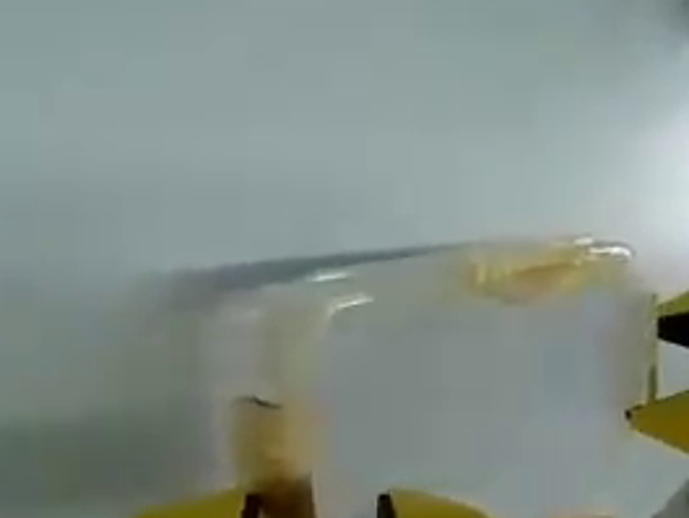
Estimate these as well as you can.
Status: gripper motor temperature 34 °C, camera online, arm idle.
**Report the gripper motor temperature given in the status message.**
The gripper motor temperature is 34 °C.

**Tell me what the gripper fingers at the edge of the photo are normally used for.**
They are normally used for grasping and holding objects.

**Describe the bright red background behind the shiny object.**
The background is greyish, not red.

**Which sits closer to the camera, the spot at [474, 415] or the spot seen at [282, 511], in this frame?**
spot seen at [282, 511]

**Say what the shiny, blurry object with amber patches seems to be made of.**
It looks like clear plastic or possibly glass, though the blur makes it hard to be certain.

**What's the distance to the spot at [479, 386] from the camera position, in centimeters?**
24.9

